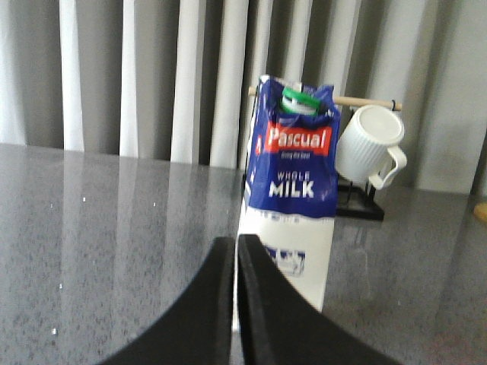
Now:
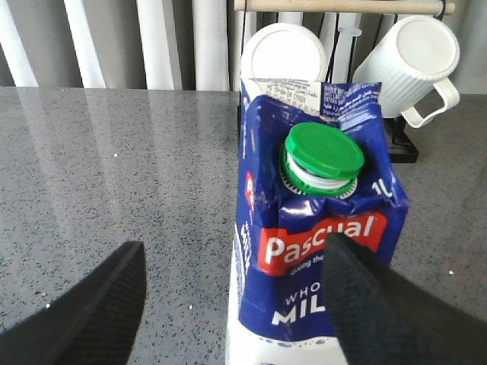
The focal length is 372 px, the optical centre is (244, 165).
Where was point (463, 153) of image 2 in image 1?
[422, 219]
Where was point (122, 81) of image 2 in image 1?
[152, 153]
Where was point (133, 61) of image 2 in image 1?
[162, 140]
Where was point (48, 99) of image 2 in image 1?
[91, 158]
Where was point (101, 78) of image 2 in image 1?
[136, 148]
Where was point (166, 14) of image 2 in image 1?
[195, 105]
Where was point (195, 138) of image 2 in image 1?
[208, 190]
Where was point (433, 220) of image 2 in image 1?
[394, 250]
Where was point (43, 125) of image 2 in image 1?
[87, 171]
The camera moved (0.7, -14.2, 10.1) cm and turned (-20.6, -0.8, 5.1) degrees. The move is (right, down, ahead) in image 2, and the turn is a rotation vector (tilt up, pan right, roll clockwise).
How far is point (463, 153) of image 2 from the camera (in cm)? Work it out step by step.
Match in image 1: (422, 219)
Lens distortion: small
Corrected for the turn = (422, 219) rotated by (20.6, 0.8, -5.1) degrees = (430, 67)
Parallax in y = 67 - 153 = -86 px
Pixels from centre = 67 - 165 = -98 px
Depth = (focal length · move down - pixels from centre · move ahead) / parallax = (372 · (-14.2) - (-98) · 10.1) / (-86) = (-5282.4 - (-989.8)) / (-86) = -4292.6 / (-86) = 49.9 cm
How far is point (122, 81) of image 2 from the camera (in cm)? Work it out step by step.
Match in image 1: (152, 153)
Lens distortion: small
Corrected for the turn = (152, 153) rotated by (20.6, 0.8, -5.1) degrees = (144, 21)
Parallax in y = 21 - 81 = -60 px
Pixels from centre = 21 - 165 = -144 px
Depth = (focal length · move down - pixels from centre · move ahead) / parallax = (372 · (-14.2) - (-144) · 10.1) / (-60) = (-5282.4 - (-1454.4)) / (-60) = -3828 / (-60) = 63.8 cm
